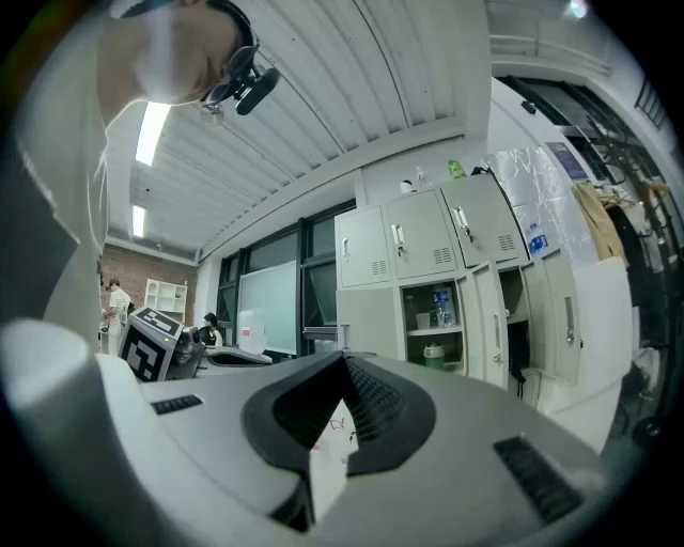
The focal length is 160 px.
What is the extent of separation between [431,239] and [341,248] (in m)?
0.46

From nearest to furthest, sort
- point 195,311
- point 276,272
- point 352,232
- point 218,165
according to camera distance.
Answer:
point 352,232, point 218,165, point 276,272, point 195,311

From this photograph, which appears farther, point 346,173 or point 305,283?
point 305,283

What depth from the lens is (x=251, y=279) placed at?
2658 mm

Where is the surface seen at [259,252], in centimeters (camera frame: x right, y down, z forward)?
(-155.5, -37.6, 280.8)

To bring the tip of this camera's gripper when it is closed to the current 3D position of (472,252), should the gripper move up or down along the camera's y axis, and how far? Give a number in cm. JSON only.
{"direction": "up", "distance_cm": 13.5}

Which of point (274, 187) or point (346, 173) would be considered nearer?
point (346, 173)

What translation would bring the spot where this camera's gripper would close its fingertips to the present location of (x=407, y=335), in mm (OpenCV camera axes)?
(306, 238, 577)

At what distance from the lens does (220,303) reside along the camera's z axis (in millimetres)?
3127

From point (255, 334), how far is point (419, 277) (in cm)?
154.1

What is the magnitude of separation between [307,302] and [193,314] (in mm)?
3866

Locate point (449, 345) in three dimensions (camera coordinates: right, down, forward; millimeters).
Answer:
(658, 449, 837)

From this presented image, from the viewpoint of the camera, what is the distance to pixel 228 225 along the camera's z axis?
265.6cm

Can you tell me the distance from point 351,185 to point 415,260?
52.44 inches

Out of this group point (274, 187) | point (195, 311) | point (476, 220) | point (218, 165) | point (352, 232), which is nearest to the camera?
point (476, 220)

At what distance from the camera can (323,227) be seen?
215.8cm

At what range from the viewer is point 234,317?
2642 millimetres

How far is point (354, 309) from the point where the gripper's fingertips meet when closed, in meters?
0.58

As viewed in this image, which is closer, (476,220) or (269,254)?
(476,220)

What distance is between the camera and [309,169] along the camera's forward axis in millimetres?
1737

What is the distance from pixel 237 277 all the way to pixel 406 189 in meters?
3.20

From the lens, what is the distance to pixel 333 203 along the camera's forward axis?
1924mm

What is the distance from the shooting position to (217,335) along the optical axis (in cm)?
171.5

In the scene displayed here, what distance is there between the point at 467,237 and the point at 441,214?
163mm

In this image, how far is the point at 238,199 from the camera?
204.9 cm

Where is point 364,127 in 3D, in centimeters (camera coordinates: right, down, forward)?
(22.1, -142.5, 125.9)

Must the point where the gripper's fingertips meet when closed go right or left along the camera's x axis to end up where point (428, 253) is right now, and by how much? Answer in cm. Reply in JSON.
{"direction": "right", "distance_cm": 38.3}
